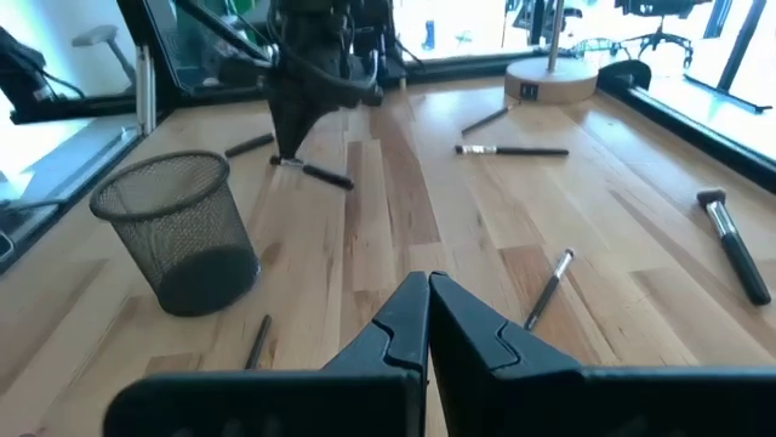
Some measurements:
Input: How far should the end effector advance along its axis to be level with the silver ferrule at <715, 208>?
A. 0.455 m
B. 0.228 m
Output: B. 0.228 m
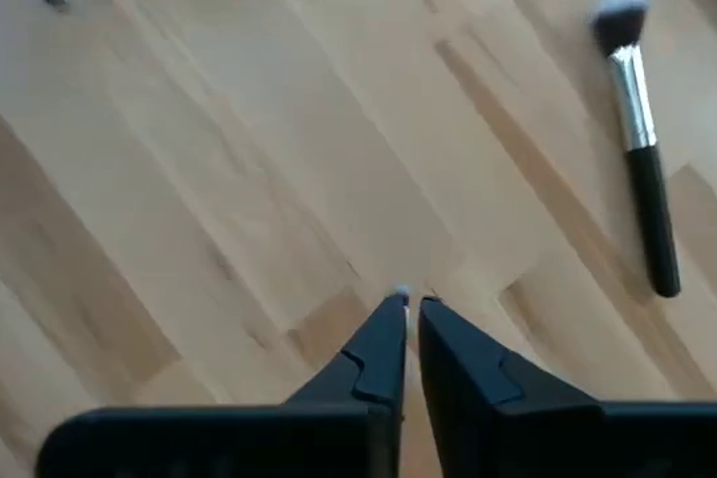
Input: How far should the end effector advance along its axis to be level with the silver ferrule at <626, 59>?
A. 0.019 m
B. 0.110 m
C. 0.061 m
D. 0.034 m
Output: B. 0.110 m
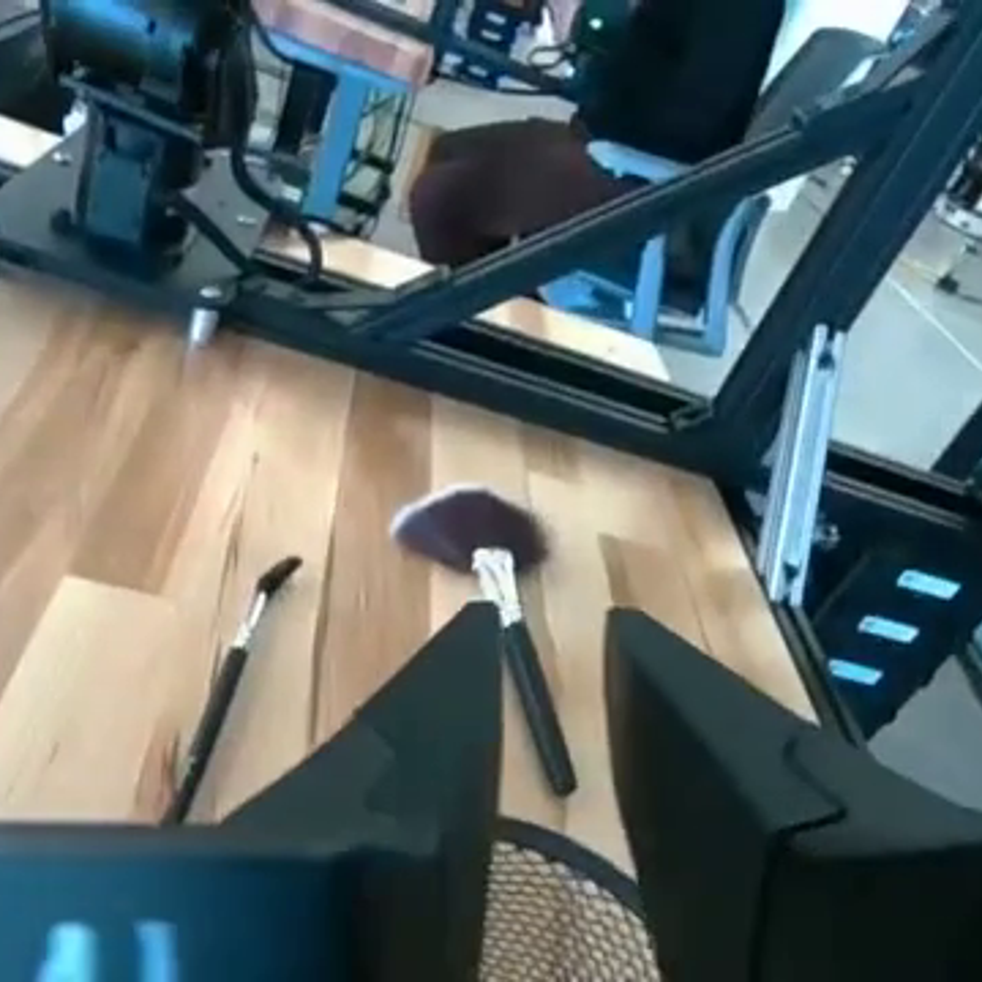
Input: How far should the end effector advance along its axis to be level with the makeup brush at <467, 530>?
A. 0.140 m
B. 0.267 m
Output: B. 0.267 m
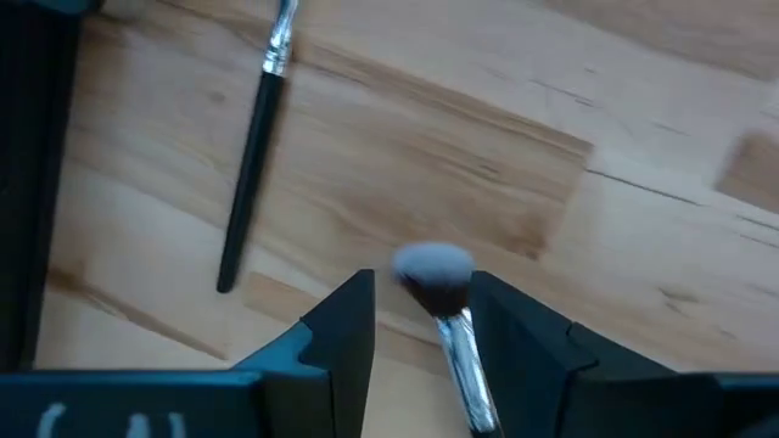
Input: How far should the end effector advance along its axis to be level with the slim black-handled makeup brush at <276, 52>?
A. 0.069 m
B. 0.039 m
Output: B. 0.039 m
